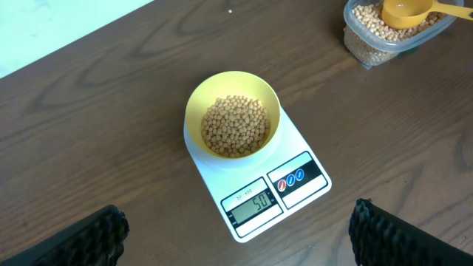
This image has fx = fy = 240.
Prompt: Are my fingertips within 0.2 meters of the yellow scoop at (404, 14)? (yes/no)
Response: No

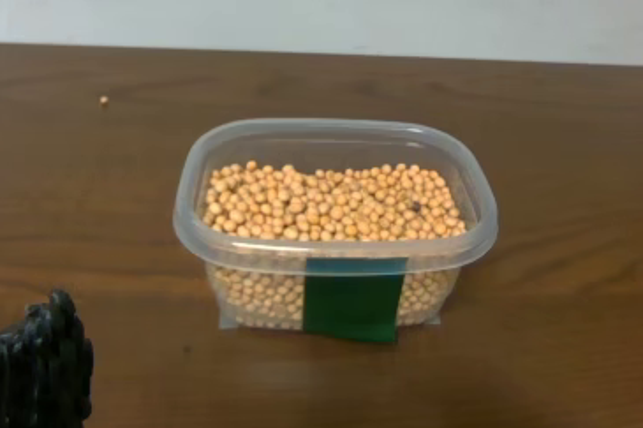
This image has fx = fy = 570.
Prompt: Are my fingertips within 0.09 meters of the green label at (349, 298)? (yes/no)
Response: No

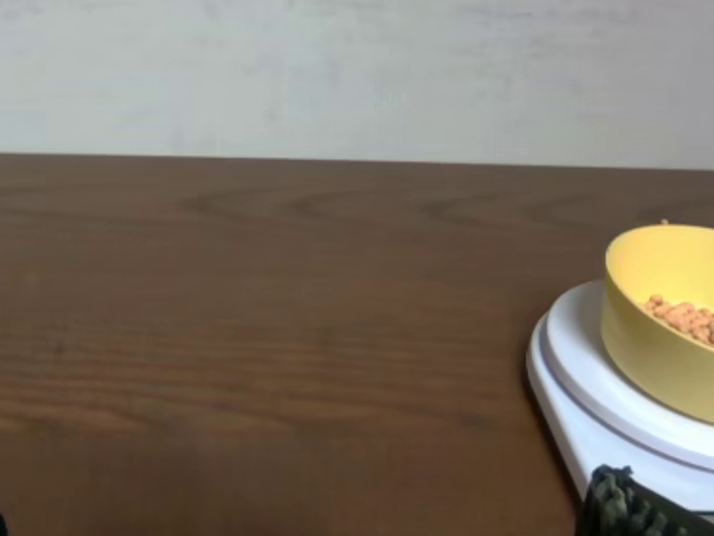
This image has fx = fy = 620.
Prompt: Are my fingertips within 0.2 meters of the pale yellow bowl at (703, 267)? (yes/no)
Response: No

